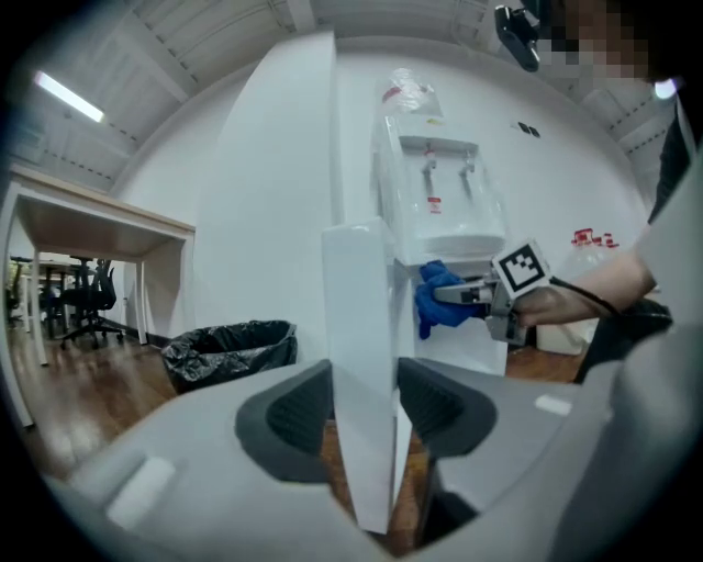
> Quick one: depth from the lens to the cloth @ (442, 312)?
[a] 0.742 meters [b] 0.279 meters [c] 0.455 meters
[b] 0.279 meters
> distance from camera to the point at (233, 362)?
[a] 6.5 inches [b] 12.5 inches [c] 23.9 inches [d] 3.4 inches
[a] 6.5 inches
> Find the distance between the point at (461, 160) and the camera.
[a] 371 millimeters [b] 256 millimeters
[a] 371 millimeters
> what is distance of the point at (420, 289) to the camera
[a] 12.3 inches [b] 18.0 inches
[a] 12.3 inches
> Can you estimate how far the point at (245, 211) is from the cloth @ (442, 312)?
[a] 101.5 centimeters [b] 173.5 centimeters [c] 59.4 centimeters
[c] 59.4 centimeters
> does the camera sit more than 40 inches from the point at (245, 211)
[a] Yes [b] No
[b] No
